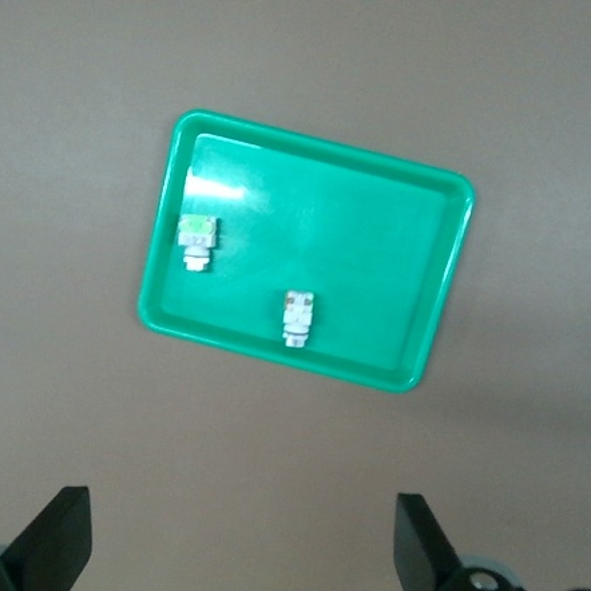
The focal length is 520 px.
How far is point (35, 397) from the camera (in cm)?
64.9
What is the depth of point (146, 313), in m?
0.60
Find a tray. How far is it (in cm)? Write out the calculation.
Position in the image: (352, 256)
Edge pixels: (157, 214), (448, 289)
Span in pixels = √((448 - 157)² + (289 - 214)²) = 301 px
Actual span ≈ 33.7 cm
Distance = focal length × actual span / span in pixels = 520 × 33.7 / 301 = 58.2 cm
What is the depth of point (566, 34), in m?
0.55
